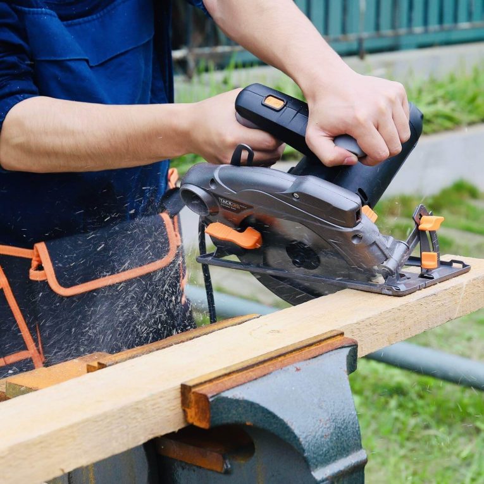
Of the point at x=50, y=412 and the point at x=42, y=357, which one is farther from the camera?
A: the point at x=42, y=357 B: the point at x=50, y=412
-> A
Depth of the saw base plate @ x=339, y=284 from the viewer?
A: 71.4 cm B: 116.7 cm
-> B
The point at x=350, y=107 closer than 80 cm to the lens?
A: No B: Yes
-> A
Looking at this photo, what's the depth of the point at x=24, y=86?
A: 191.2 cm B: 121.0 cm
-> B
